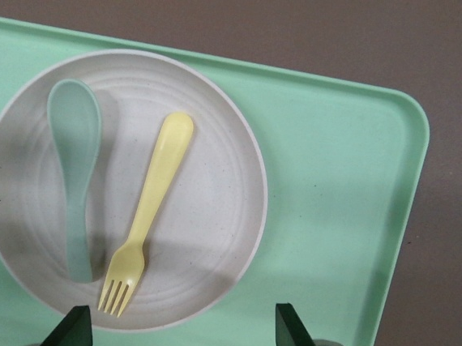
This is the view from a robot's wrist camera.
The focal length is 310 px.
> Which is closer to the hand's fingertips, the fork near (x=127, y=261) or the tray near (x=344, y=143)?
The fork
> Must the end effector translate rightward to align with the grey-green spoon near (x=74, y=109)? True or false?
False
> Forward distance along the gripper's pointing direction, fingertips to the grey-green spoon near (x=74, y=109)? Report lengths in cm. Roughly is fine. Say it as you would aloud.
Six centimetres
